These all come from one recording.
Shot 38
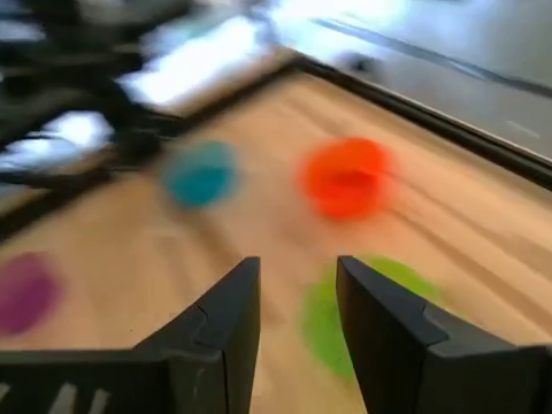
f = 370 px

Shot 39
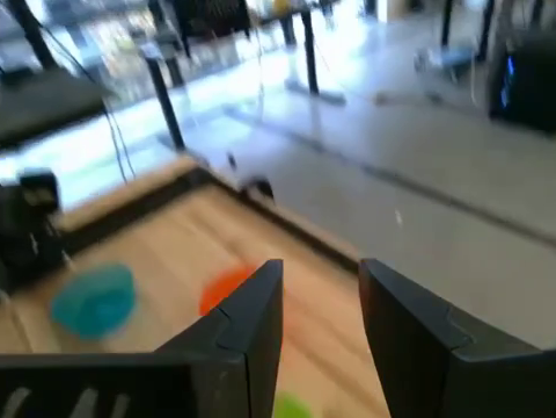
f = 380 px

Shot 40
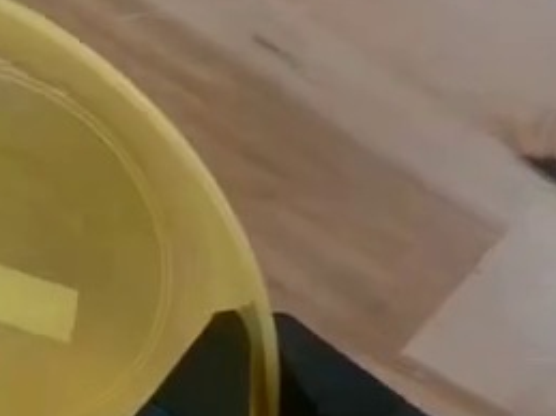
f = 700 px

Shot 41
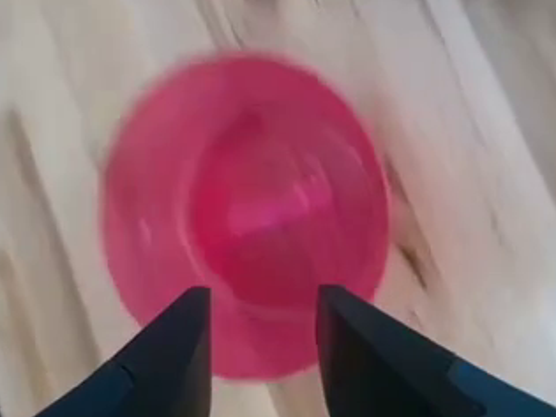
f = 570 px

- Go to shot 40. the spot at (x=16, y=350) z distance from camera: 13.4 centimeters
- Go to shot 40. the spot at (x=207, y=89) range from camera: 12.4 centimeters
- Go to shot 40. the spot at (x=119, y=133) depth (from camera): 12.2 centimeters
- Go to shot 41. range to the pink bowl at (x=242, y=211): 24.5 centimeters
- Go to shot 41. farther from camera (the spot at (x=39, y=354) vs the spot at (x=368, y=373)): the spot at (x=39, y=354)
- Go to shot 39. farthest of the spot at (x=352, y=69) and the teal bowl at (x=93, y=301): the spot at (x=352, y=69)
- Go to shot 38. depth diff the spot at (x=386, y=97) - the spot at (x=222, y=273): 15.3 centimeters
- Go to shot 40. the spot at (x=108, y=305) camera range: 13.3 centimeters
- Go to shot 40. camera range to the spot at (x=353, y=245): 13.8 centimeters
